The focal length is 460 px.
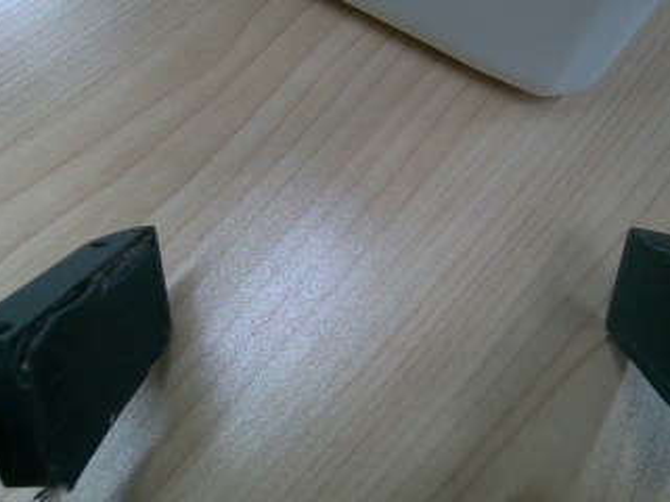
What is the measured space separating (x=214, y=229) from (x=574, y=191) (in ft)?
0.291

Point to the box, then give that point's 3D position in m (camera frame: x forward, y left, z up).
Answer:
(534,40), at (0.103, -0.047, 0.049)

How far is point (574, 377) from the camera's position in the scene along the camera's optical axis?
0.306 feet

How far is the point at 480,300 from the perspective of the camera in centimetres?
10.0

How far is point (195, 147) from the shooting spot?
4.66 inches

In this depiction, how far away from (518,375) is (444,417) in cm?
1.8

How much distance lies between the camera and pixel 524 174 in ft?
0.369

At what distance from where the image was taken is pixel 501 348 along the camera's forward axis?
0.096 m

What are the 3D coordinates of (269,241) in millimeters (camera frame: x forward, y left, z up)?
(108, 15, 2)

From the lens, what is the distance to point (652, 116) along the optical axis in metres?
0.118

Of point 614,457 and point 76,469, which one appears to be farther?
point 614,457

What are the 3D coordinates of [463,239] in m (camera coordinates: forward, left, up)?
(0.106, -0.031, 0.003)

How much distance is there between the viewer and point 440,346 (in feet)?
0.318

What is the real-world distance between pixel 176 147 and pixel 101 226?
0.027 meters

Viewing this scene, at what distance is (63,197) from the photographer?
11.4 centimetres

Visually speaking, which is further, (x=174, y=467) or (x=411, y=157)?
(x=411, y=157)

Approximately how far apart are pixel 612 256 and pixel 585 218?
11mm

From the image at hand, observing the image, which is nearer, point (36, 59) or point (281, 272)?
point (281, 272)
